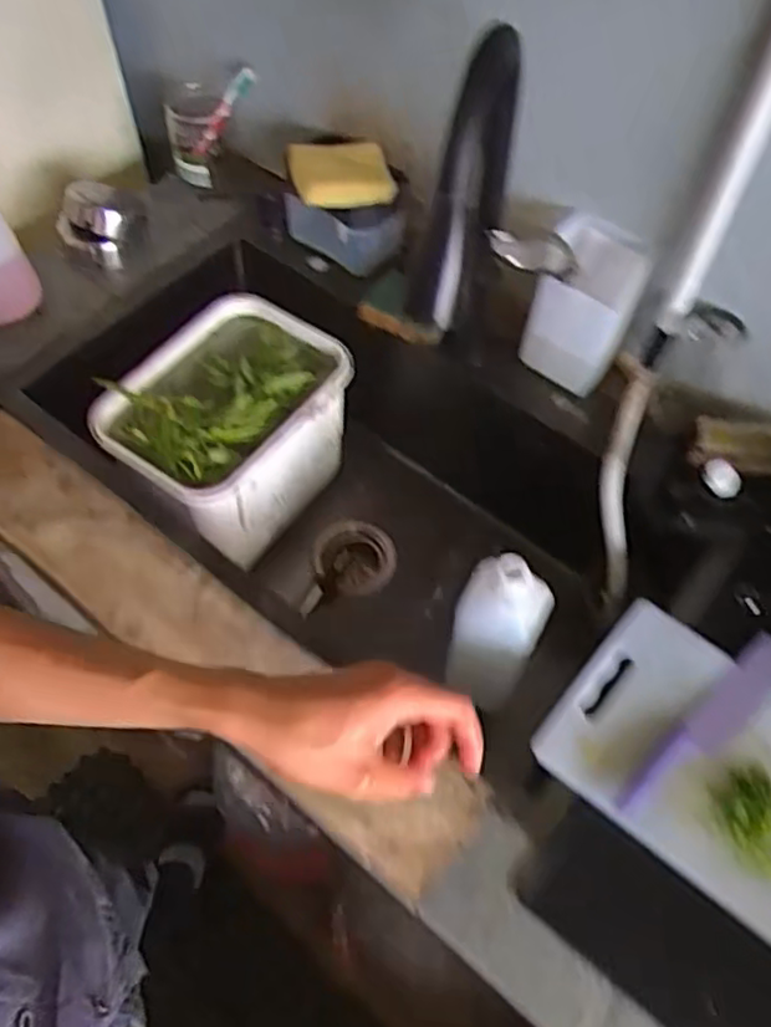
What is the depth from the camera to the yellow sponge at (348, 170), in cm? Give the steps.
Edges: (289, 178), (391, 173)
Physical span across the view ≈ 12.0 cm
Apparent span = √((391 − 289)² + (178 − 173)²) = 102 px
Focal length ≈ 810 px
Distance = focal length × physical span / apparent span = 810 × 12.0 / 102 = 95.3 cm
